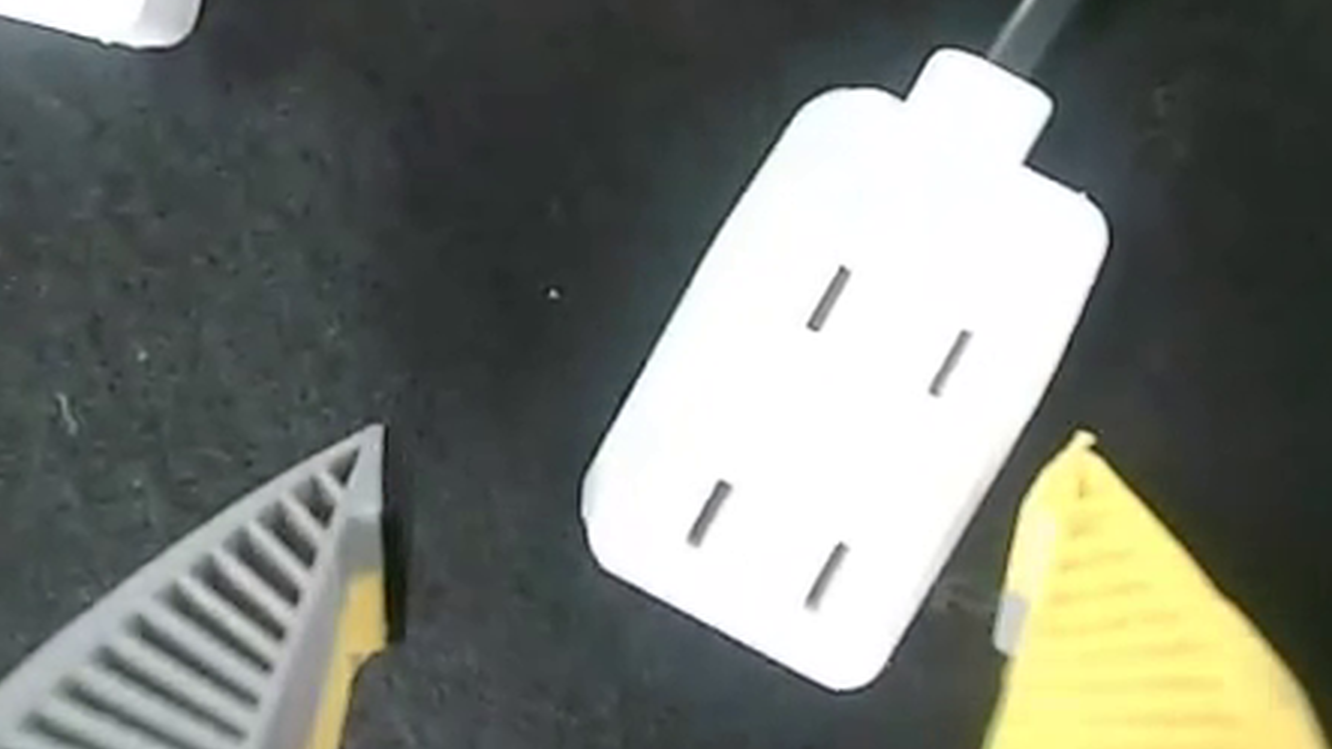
Measured from the camera, the white plug at <852, 365> is 0.118 m away.
The width of the white plug at <852, 365> is 0.031 m.
The true length of the white plug at <852, 365>, not its pixel size, is 0.055 m.
